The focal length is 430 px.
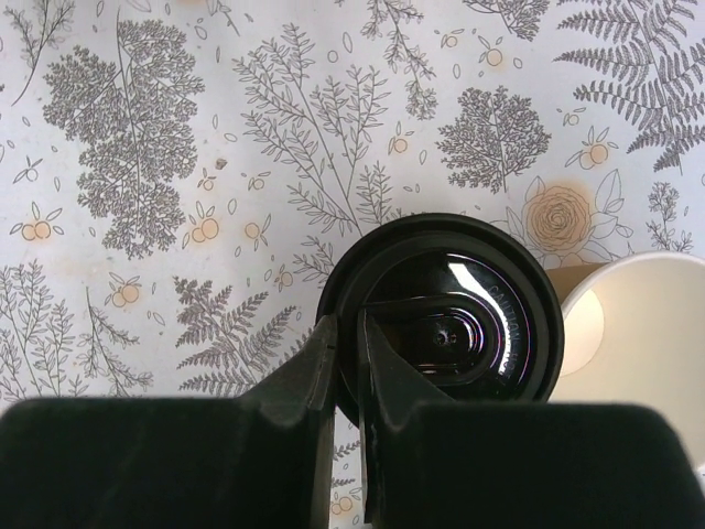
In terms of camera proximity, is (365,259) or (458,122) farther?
(458,122)

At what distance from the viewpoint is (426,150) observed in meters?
0.245

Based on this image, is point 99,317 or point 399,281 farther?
point 99,317

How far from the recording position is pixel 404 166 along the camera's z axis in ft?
0.805

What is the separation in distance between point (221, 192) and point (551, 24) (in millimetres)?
208

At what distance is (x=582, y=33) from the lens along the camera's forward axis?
24.2 cm

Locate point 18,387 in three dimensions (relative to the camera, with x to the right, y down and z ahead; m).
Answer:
(-0.196, 0.069, 0.251)

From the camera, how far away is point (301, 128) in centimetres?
24.3

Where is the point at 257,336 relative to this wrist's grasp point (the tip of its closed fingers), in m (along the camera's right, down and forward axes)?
(-0.054, 0.020, 0.102)

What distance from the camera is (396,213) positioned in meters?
0.247

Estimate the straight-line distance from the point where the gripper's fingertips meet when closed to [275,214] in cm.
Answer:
11.7

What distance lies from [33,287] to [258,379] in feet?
0.460

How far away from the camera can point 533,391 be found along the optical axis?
0.458 ft

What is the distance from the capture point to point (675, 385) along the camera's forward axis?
0.604ft

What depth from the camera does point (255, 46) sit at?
0.786ft

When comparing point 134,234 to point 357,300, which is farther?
point 134,234

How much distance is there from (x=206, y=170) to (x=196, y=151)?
12 mm

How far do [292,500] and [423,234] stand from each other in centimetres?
10.7

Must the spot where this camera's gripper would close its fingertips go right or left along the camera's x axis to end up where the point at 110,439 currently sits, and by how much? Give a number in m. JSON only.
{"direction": "left", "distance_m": 0.017}

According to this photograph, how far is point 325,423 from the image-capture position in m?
0.080

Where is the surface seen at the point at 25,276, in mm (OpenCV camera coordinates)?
(-188, 4, 247)

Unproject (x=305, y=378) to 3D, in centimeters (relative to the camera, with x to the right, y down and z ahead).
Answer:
(-1.0, 2.3, 9.0)

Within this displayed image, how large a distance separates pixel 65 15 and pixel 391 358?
10.59 inches

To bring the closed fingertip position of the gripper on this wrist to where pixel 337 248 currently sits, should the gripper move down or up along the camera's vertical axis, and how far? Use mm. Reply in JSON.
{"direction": "up", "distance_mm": 31}

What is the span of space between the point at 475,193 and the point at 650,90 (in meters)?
0.116
